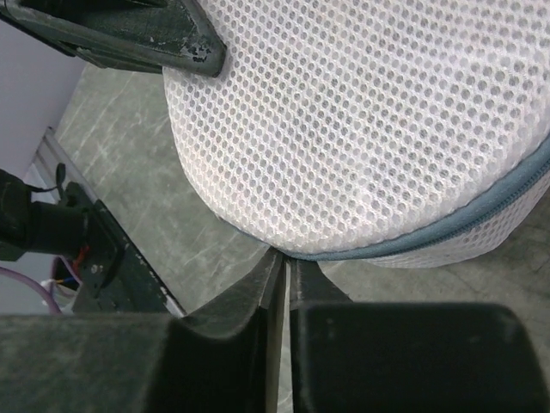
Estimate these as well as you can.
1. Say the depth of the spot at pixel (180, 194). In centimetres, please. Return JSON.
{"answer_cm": 40.5}
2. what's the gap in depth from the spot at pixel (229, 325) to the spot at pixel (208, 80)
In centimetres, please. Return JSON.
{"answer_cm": 8.7}
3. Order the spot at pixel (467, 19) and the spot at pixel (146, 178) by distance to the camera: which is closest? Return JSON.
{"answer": "spot at pixel (467, 19)"}
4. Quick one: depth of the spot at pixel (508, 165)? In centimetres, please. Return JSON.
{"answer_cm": 9.6}
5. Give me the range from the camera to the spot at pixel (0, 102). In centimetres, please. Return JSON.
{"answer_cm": 64.3}
